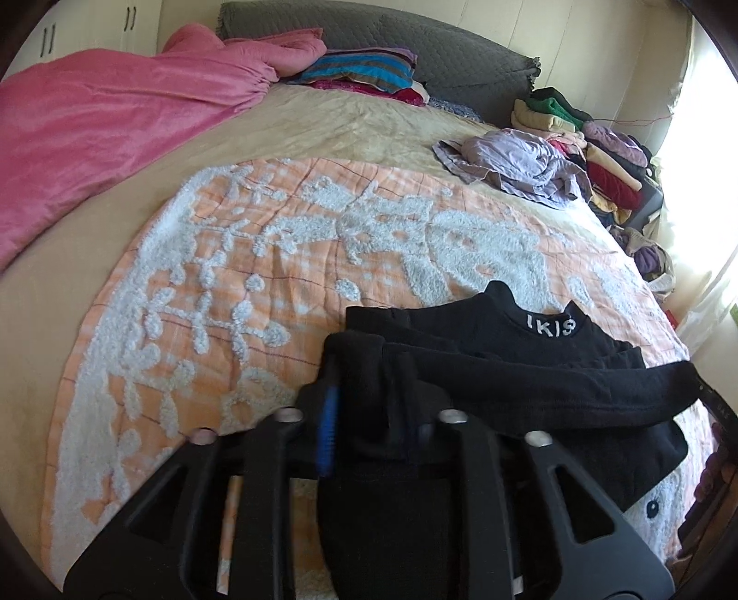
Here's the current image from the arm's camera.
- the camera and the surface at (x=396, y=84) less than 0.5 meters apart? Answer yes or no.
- no
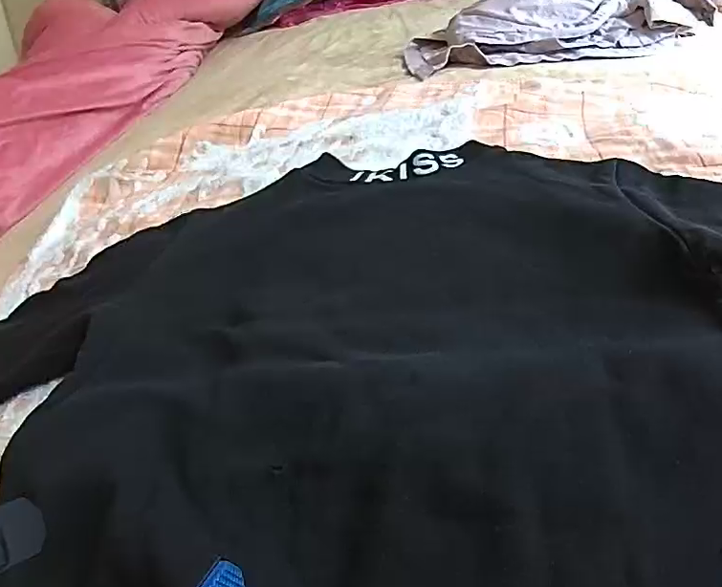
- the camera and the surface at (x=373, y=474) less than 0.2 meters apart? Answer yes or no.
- no
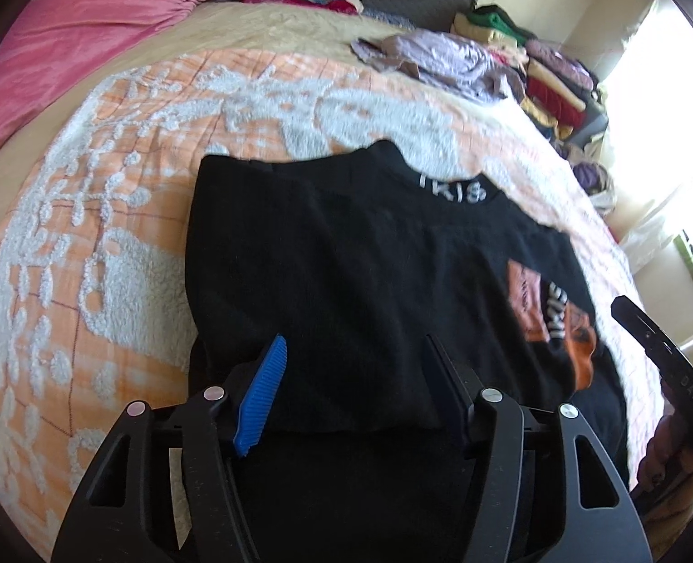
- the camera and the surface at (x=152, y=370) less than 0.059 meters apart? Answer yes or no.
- no
